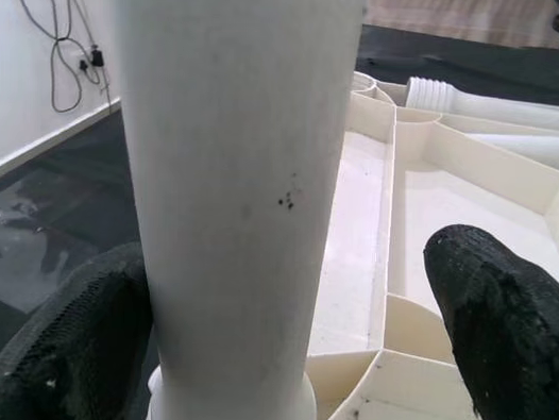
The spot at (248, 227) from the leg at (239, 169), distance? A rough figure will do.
roughly 1cm
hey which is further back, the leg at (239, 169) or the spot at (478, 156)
the spot at (478, 156)
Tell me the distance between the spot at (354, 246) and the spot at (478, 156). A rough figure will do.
roughly 12cm
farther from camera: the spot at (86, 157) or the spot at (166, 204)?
the spot at (86, 157)
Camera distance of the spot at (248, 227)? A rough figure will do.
roughly 7cm
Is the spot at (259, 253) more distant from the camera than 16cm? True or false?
false
